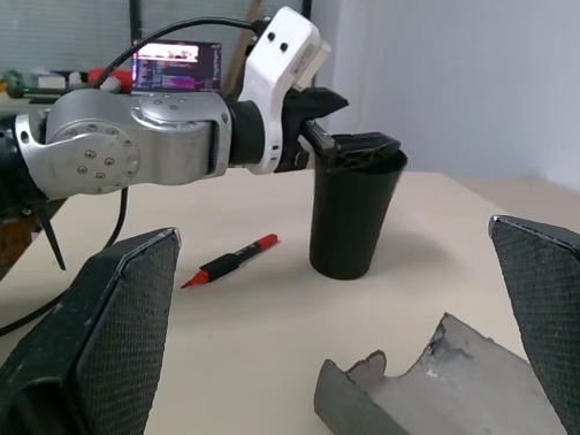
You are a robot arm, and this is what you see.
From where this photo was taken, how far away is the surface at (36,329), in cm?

About 6.3 centimeters.

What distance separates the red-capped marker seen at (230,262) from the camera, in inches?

About 16.8 inches.

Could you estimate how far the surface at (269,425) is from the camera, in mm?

About 260 millimeters.

